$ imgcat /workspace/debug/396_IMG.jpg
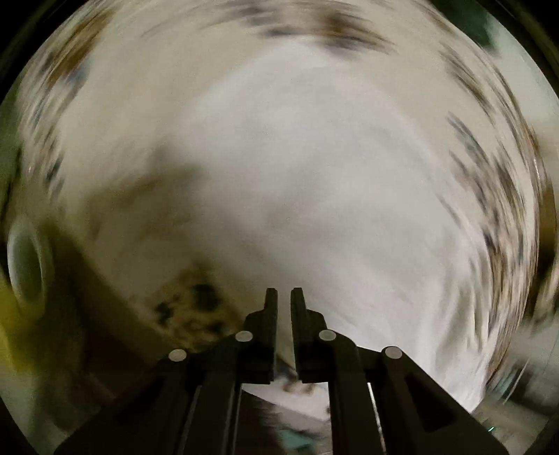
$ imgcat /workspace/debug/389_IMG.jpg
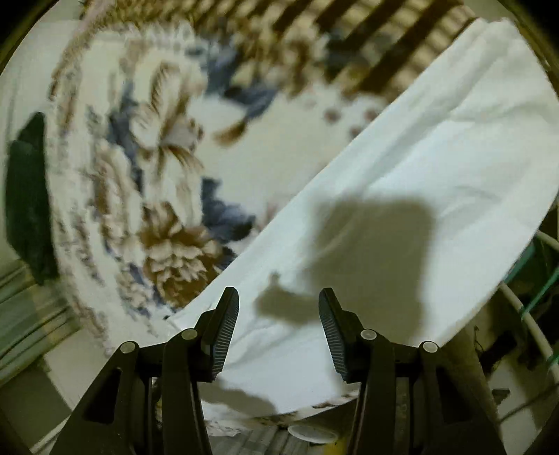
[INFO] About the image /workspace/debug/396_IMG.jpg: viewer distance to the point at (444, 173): 7.2 inches.
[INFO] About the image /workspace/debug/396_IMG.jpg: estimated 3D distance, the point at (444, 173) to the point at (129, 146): 12.2 inches.
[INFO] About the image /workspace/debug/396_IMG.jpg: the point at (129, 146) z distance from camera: 5.1 inches.
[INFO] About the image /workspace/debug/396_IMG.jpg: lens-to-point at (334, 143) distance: 6.1 inches.
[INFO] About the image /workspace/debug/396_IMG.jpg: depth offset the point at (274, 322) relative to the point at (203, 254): -2.4 inches.
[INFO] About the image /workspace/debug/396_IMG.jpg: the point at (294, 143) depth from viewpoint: 5.8 inches.
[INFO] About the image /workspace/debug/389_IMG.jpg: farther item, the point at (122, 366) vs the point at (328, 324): The point at (328, 324).
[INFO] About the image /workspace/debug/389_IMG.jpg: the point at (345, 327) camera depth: 3.1 inches.
